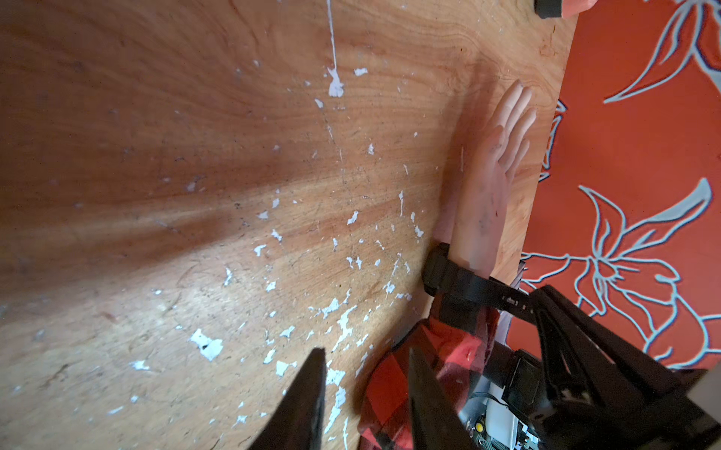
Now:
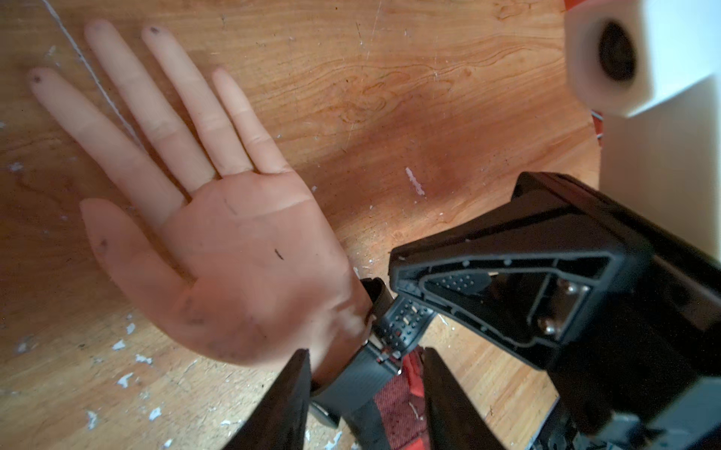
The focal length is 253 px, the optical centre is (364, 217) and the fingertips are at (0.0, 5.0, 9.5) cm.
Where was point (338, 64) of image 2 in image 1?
[462, 30]
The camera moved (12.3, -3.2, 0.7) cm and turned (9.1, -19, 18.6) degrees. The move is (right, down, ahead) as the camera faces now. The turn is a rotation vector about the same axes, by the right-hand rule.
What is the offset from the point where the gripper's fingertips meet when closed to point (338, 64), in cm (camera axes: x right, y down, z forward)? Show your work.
Same point in image 1: (462, 30)
Lens distortion: small
Without the rotation = (462, 30) rotated by (-9.1, 19, -18.6) degrees = (489, 29)
Disparity in x = 489 - 338 = 151 px
Pixels from centre = 489 - 364 = 125 px
Depth = (focal length × move right - pixels from centre × move ahead) / disparity = (253 × 12.3 - 125 × 0.7) / 151 = (3111.9 - 87.5) / 151 = 3024.4 / 151 = 20.0 cm
Right of the camera ≈ -2.1 cm
Down from the camera ≈ -11.4 cm
From the fingertips = (right, down, depth) - fingertips = (-2.1, -11.4, 20.0) - (0.0, 5.0, 9.5) = (-2.1, -16.4, 10.5) cm
Between the fingers? no
